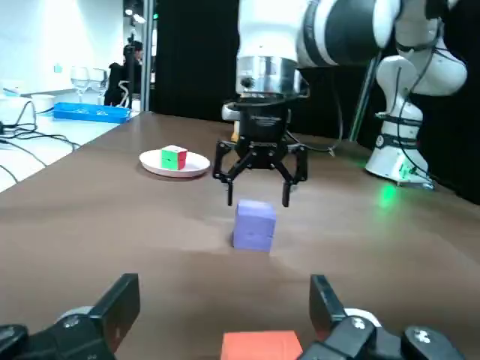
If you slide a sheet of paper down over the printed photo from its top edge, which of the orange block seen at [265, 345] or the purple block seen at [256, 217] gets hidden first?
the purple block
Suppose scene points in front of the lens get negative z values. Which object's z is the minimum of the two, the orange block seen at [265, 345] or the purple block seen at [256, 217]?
the purple block
